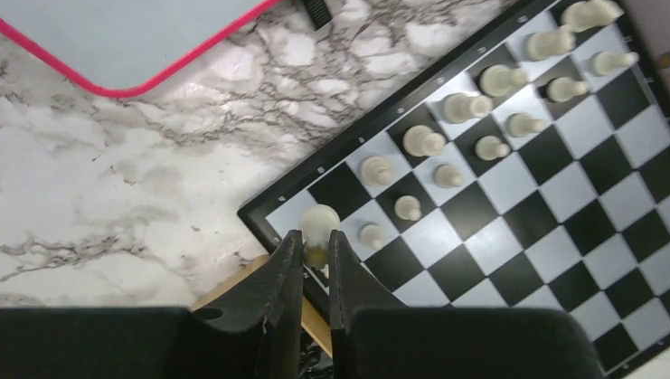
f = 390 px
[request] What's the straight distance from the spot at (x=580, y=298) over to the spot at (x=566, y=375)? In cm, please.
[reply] 30.9
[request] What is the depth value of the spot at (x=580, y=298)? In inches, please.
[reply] 11.2
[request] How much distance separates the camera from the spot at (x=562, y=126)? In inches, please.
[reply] 10.2
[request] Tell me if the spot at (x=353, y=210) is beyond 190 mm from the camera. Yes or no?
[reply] Yes.
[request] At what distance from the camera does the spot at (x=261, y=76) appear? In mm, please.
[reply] 257
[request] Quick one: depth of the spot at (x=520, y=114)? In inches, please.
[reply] 9.9
